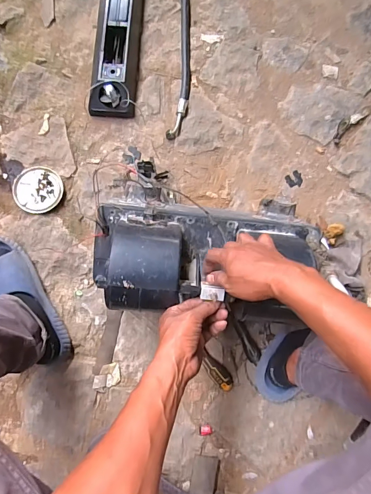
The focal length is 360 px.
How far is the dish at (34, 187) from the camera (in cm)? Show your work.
Edges: (11, 190), (64, 190)
Physical size: about 11.8 cm
Apparent size = 64 - 11 = 53 px
Distance from the camera = focal length * physical size / apparent size = 360 * 11.8 / 53 = 80.2 cm
